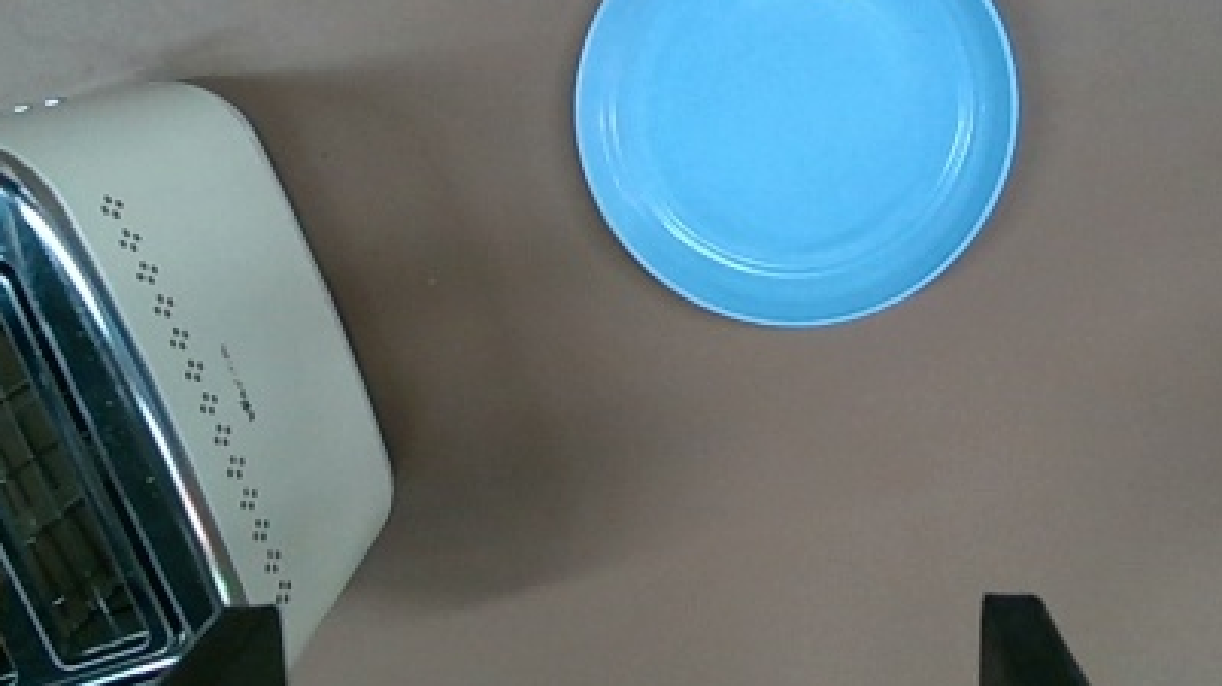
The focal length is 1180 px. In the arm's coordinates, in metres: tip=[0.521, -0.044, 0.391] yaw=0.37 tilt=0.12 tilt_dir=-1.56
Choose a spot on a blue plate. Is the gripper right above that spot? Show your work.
Blue plate: pixel (799, 74)
Spot straight below the gripper: (730, 142)
Gap right in the image ≈ 0.032 m
Gap up in the image ≈ 0.032 m
Image right, in the arm's axes = (cos(yaw), sin(yaw)) = (cos(0.37), sin(0.37)) = (0.932, 0.362)
Image up, in the arm's axes = (-sin(yaw), cos(yaw)) = (-0.362, 0.932)
Move = gap right × image right + gap up × image up = 0.032 × (0.932, 0.362) + 0.032 × (-0.362, 0.932) = (0.018, 0.041) m
Goal = tip + move = (0.521, -0.044) + (0.018, 0.041) = (0.539, -0.003) m
Distance to move = √(0.018² + 0.041²) = 0.045 m
Lined up (within 0.02 m)? 0.045 ≥ 0.02, so no
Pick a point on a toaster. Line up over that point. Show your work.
Toaster: pixel (77, 286)
Spot straight below the gripper: (730, 142)
Gap right in the image ≈ -0.213 m
Gap up in the image ≈ -0.016 m
Image right, in the arm's axes = (cos(yaw), sin(yaw)) = (cos(0.37), sin(0.37)) = (0.932, 0.362)
Image up, in the arm's axes = (-sin(yaw), cos(yaw)) = (-0.362, 0.932)
Move = gap right × image right + gap up × image up = -0.213 × (0.932, 0.362) + (-0.016) × (-0.362, 0.932) = (-0.193, -0.092) m
Goal = tip + move = (0.521, -0.044) + (-0.193, -0.092) = (0.328, -0.136) m
Distance to move = √((-0.193)² + (-0.092)²) = 0.214 m
Lined up already (within 0.02 m)? 0.214 ≥ 0.02, so no
